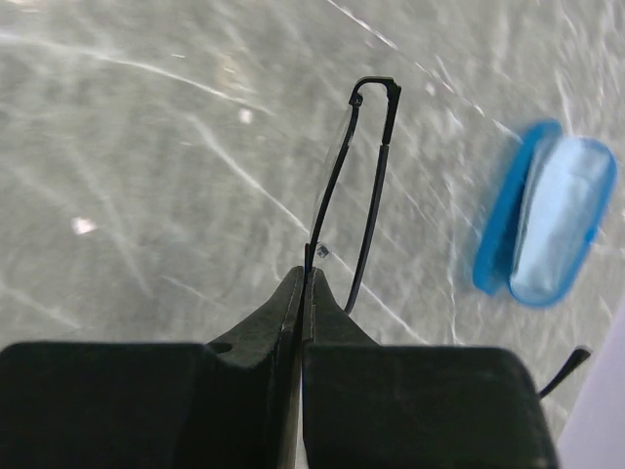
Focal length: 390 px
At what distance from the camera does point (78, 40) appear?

0.18 m, roughly.

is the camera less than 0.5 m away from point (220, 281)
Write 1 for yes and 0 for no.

1

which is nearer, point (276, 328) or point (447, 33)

Point (276, 328) sits closer.

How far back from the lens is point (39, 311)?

I'd say 0.20 m.

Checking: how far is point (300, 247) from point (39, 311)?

Estimated: 0.15 m.

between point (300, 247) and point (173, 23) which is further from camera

Point (300, 247), it's more distant.

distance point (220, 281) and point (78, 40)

Looks like 0.15 m.

